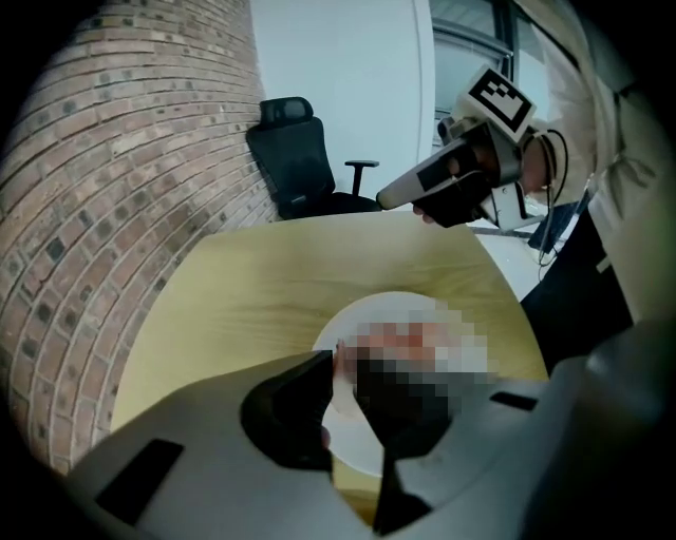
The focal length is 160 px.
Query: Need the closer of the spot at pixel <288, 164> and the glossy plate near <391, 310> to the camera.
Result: the glossy plate near <391, 310>
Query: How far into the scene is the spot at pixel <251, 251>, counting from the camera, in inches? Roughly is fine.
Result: roughly 10 inches
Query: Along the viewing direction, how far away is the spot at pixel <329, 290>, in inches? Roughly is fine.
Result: roughly 7 inches
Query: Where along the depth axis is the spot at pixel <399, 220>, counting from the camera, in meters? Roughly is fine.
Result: roughly 0.27 meters
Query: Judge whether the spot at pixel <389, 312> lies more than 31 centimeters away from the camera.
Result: nope
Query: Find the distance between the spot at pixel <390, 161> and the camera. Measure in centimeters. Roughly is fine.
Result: roughly 103 centimeters
